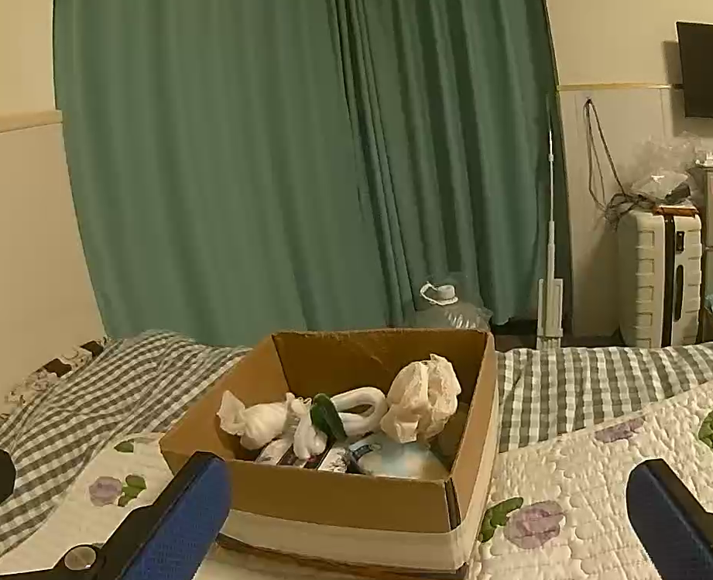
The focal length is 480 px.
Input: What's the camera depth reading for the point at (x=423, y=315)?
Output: 1.63 m.
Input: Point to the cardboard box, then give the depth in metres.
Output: (x=345, y=497), 0.26 m
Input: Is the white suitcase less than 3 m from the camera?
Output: Yes.
